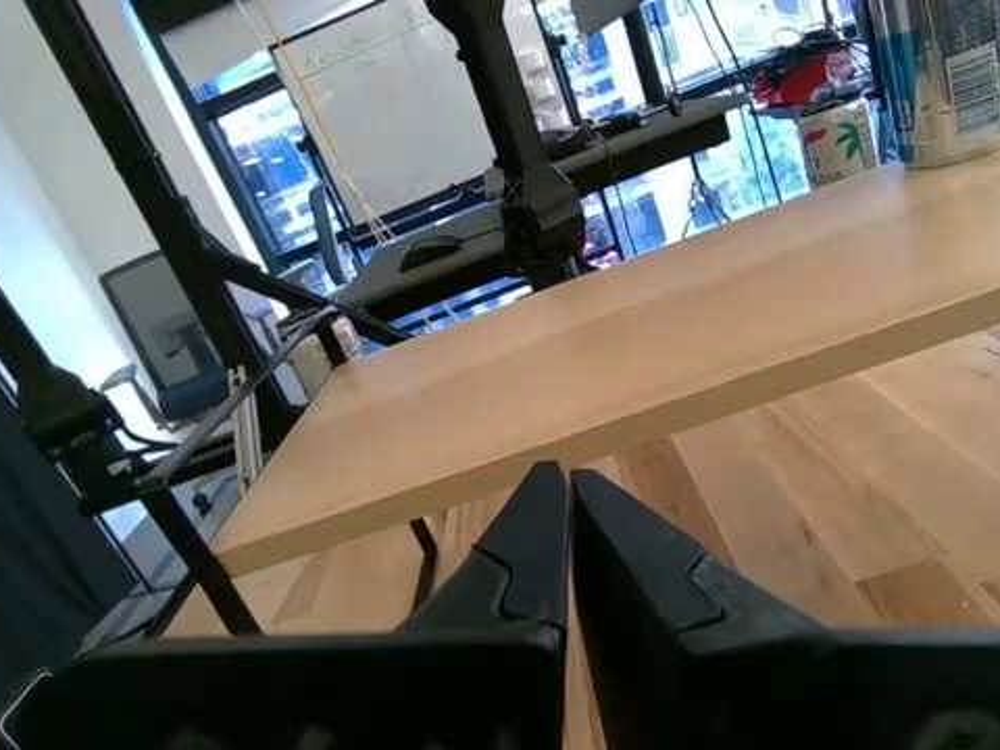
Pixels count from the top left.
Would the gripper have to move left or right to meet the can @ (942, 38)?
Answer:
Right
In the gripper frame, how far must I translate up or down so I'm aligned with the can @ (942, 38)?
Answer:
Up by 9.2 cm
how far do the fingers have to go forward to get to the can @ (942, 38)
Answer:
24.3 cm
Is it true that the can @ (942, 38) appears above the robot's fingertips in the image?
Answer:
Yes
